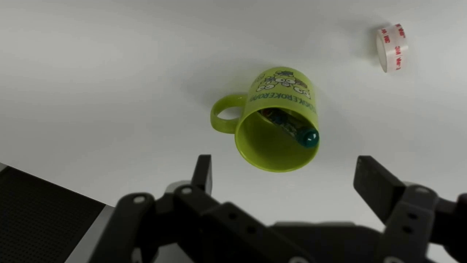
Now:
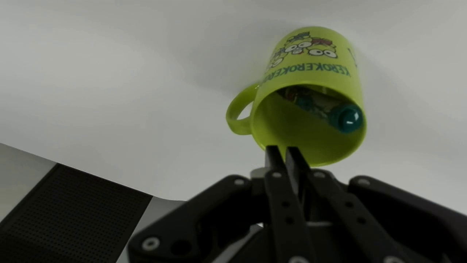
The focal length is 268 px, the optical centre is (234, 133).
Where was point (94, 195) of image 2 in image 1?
[42, 202]
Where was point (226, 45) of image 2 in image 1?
[186, 76]
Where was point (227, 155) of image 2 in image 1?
[180, 165]
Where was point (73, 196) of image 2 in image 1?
[19, 202]
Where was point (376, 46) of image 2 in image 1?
hidden
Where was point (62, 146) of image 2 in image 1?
[22, 147]
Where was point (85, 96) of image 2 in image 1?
[57, 103]
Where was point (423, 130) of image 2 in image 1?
[326, 153]
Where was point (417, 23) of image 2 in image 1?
[315, 78]
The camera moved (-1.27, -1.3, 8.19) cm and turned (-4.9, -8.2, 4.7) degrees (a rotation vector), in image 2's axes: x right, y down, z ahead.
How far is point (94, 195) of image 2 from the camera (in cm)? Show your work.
In image 1: (42, 202)
Lens distortion: small
Without the rotation = (42, 202) rotated by (4.9, 8.2, -4.7) degrees = (102, 186)
Disparity in y = 186 − 195 = -9 px, too small to triangulate
Estimated depth ≈ 82.8 cm
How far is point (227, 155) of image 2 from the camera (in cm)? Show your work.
In image 1: (180, 165)
Lens distortion: small
Without the rotation = (180, 165) rotated by (4.9, 8.2, -4.7) degrees = (221, 144)
Disparity in y = 144 − 155 = -11 px
Pixels from centre = 144 − 133 = 11 px
Depth = (focal length × move down − pixels from centre × move ahead) / disparity = (268 × (-1.3) − 11 × 8.19) / (-11) = (-348.4 − 90.09) / (-11) = -438.49 / (-11) = 39.9 cm
